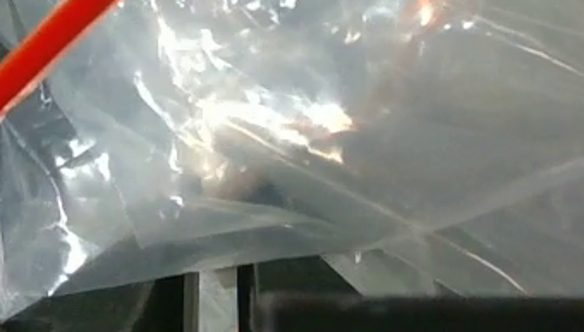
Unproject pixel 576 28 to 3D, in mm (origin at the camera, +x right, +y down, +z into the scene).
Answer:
(45, -22, 118)

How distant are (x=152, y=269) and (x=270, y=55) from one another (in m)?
0.065

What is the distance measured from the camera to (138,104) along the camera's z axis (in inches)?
6.10

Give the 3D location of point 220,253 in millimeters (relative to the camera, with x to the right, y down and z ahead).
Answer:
(-10, 12, 102)

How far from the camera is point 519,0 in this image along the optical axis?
12.2cm

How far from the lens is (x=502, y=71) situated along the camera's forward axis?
0.416 feet

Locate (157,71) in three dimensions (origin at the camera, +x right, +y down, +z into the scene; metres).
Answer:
(-0.029, -0.020, 0.155)

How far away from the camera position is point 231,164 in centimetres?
15.3

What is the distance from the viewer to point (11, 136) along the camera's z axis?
0.158 meters

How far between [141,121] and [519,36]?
77mm

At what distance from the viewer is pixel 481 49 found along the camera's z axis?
12.8 centimetres

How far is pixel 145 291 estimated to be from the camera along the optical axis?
0.086 m

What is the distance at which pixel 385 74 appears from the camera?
138 mm

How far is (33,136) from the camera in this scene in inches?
6.19
